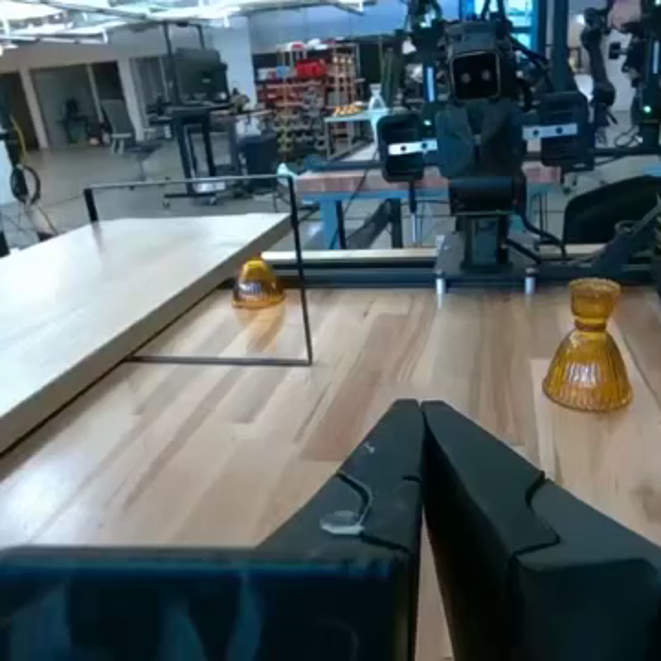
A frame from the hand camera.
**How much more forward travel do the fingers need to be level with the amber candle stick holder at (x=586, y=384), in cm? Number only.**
32.4

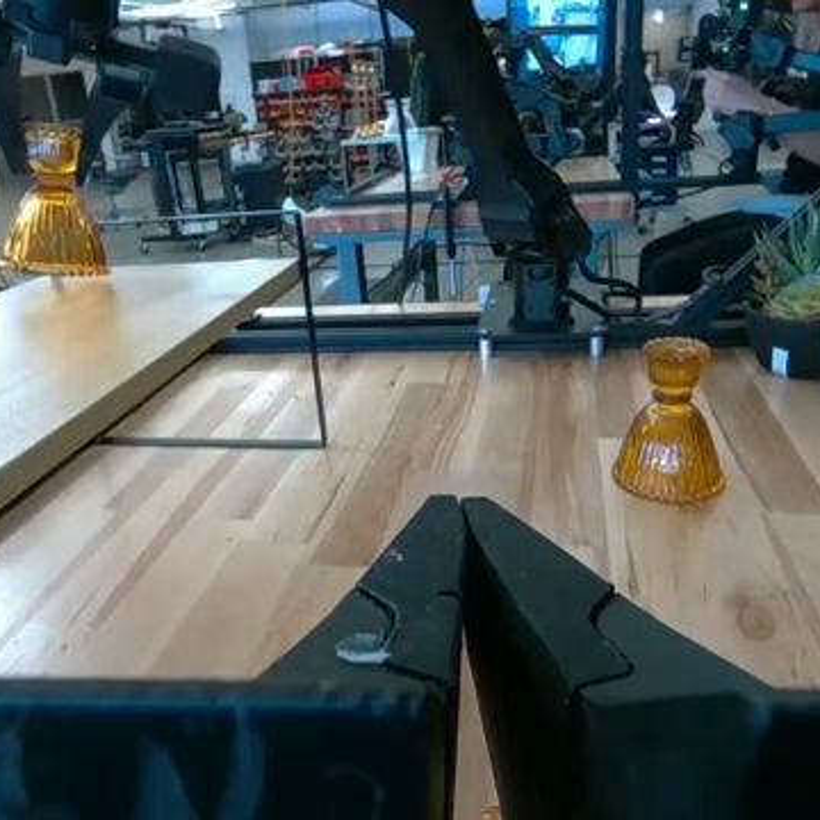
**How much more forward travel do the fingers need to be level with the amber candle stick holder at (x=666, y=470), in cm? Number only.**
32.5

